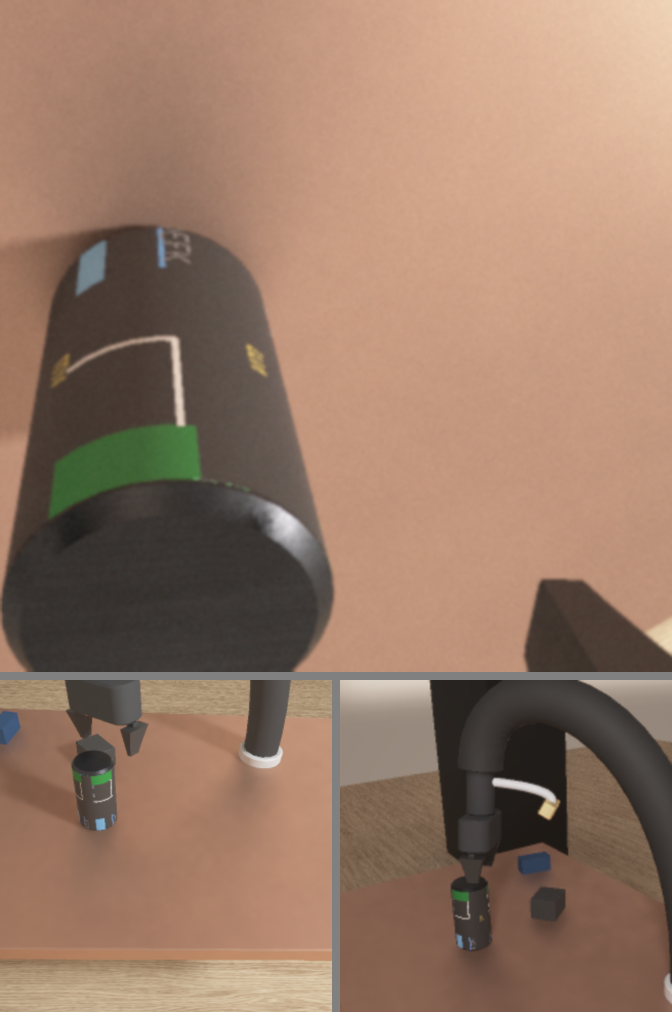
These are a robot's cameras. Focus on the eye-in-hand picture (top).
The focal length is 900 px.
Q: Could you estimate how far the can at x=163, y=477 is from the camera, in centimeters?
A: 16.1 cm
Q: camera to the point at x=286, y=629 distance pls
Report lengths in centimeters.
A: 17.9 cm
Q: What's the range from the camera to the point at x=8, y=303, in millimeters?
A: 263 mm
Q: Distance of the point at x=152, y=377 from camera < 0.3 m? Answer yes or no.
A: Yes
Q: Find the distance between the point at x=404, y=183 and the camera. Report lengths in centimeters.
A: 26.8 cm
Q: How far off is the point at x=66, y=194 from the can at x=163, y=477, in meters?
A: 0.119 m
